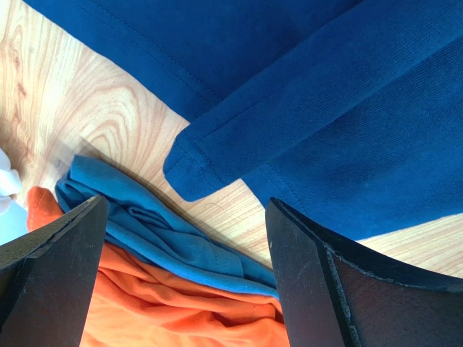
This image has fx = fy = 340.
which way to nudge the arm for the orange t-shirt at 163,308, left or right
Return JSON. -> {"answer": "left"}
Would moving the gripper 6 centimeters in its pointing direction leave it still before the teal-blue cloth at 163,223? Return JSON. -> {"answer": false}
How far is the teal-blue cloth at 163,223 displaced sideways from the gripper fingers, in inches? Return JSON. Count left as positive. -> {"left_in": 0.7}
